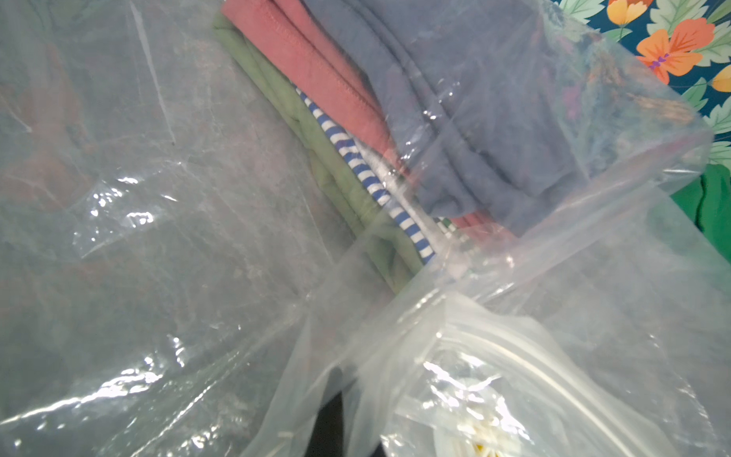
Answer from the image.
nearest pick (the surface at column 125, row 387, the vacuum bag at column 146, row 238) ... the surface at column 125, row 387
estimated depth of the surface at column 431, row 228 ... 0.144 m
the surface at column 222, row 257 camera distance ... 0.147 m
